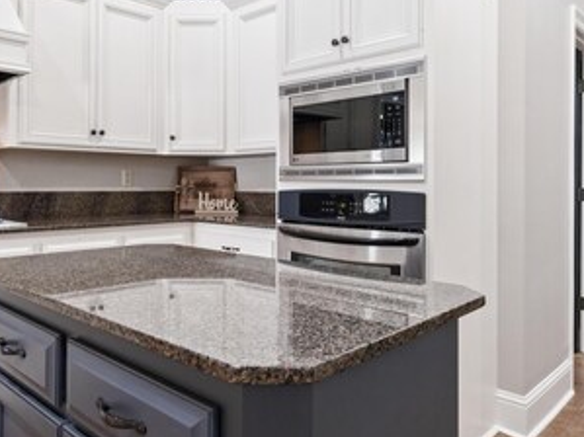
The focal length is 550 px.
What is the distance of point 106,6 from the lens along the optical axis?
3.17 metres

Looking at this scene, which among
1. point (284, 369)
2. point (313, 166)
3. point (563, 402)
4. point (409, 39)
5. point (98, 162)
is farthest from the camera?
point (98, 162)

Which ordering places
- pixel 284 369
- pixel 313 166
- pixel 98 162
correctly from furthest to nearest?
1. pixel 98 162
2. pixel 313 166
3. pixel 284 369

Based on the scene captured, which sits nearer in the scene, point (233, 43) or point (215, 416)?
point (215, 416)

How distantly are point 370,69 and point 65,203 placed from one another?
7.07 ft

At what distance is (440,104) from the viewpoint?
2.17m

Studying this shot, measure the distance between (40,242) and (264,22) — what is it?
1.87 metres

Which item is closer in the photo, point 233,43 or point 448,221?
point 448,221

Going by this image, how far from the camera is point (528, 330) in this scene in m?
2.67

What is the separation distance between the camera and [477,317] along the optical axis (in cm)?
252

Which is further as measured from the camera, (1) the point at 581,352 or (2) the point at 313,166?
(1) the point at 581,352

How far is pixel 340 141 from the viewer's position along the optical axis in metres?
2.43

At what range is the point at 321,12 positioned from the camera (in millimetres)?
2459

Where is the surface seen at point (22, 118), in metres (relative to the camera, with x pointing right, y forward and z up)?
(-1.48, 2.87, 0.55)

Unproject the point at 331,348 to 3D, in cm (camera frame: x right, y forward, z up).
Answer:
(5, 80, -18)

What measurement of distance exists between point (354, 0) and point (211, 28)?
152 centimetres

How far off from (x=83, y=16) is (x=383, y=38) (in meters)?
1.87

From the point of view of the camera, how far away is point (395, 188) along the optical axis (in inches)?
88.3

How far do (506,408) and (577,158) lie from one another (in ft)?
6.05

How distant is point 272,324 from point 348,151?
5.15 ft

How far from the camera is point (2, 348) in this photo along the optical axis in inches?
49.7

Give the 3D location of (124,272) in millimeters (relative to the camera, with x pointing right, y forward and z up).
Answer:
(-425, 1358, -131)

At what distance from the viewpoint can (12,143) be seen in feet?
9.43
